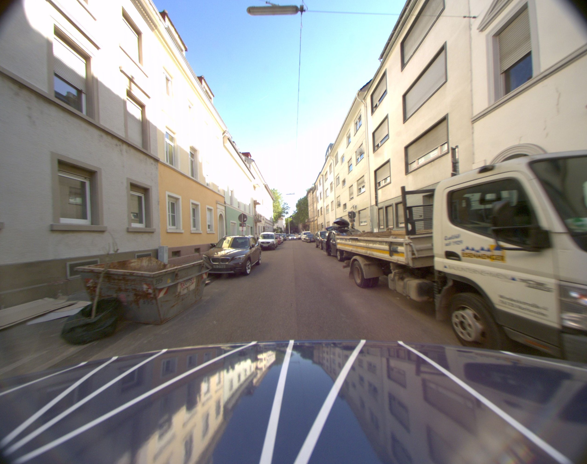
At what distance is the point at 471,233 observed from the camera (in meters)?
2.66

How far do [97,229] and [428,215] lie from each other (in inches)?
335

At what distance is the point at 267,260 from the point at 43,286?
9759 mm

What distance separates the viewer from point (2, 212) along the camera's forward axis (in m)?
4.21

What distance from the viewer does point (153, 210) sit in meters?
8.87

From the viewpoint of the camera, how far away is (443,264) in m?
2.74

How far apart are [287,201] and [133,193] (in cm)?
7057

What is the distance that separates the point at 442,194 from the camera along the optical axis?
2754 millimetres

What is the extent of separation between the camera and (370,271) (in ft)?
17.7

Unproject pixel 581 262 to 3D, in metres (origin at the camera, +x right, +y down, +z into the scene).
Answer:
(2.10, 0.22, 1.56)

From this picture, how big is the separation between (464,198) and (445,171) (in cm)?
747

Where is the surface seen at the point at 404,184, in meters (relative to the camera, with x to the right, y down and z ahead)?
(5.94, -2.50, 11.37)

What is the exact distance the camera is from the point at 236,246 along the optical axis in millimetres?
10806

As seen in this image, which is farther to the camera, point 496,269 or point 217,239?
point 217,239

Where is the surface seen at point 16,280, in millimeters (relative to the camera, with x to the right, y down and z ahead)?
(-5780, 1007, 4333)

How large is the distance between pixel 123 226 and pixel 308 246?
753 inches

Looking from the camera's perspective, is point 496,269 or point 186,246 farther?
point 186,246

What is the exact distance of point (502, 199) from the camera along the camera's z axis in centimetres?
210

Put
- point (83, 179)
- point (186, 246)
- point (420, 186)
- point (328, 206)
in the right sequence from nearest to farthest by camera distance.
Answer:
point (83, 179) → point (420, 186) → point (186, 246) → point (328, 206)

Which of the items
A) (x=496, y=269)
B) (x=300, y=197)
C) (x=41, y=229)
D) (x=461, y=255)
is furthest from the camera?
(x=300, y=197)

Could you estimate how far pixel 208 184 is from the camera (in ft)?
50.7

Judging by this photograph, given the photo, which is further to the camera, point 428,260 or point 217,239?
point 217,239

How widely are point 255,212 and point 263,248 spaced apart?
605 inches
